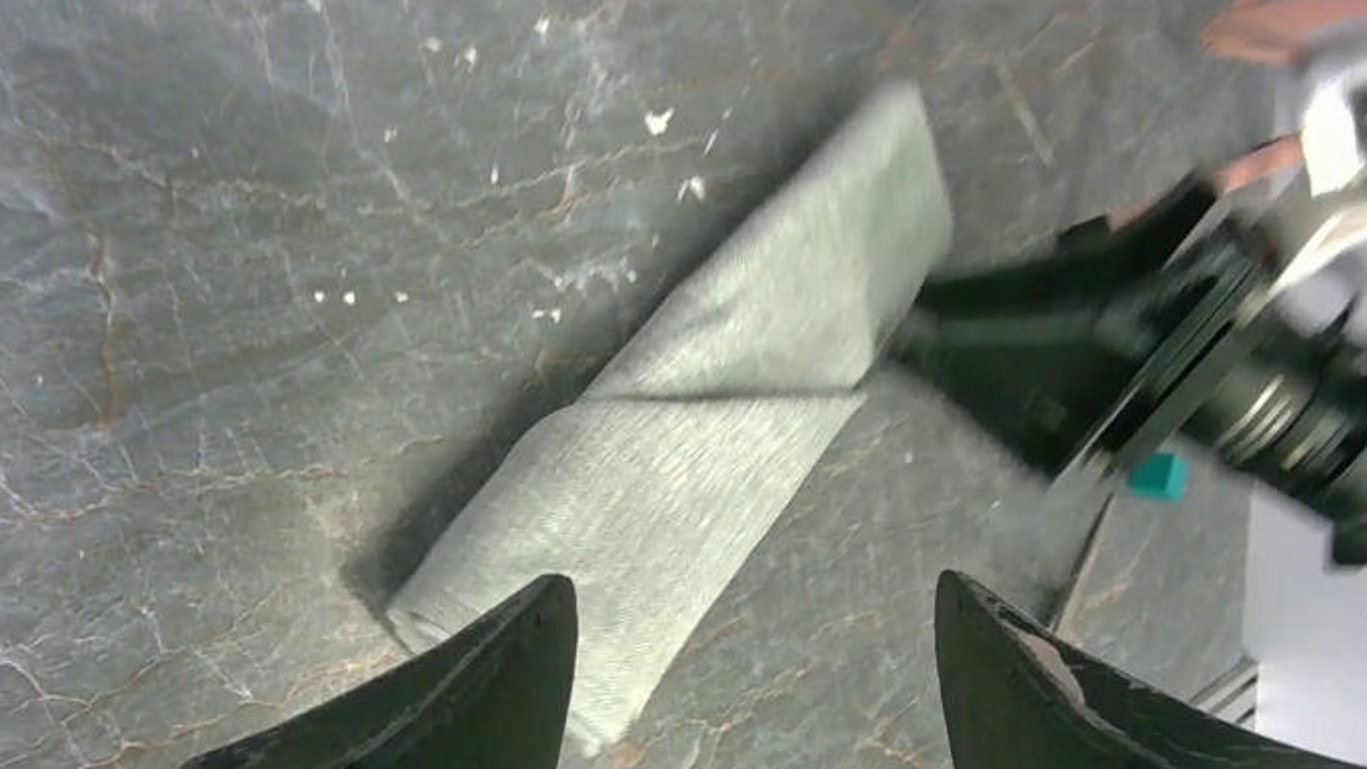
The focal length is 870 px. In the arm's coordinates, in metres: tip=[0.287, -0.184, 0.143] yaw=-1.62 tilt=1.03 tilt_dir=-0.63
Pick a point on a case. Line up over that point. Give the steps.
Case: at (641, 519)
Going straight down, the gripper lands at: (477, 527)
Gap right in the picture ≈ 0.049 m
Gap up in the picture ≈ -0.002 m
Picture right, in the arm's axes = (cos(yaw), sin(yaw)) = (cos(-1.62), sin(-1.62)) = (-0.049, -0.999)
Picture up, in the arm's axes = (-sin(yaw), cos(yaw)) = (0.999, -0.049)
Move = gap right × picture right + gap up × picture up = 0.049 × (-0.049, -0.999) + (-0.002) × (0.999, -0.049) = (-0.004, -0.049) m
Goal = tip + move = (0.287, -0.184) + (-0.004, -0.049) = (0.283, -0.233) m
Length of the move = √((-0.004)² + (-0.049)²) = 0.049 m
Lined up already (within 0.02 m)? 0.049 ≥ 0.02, so no
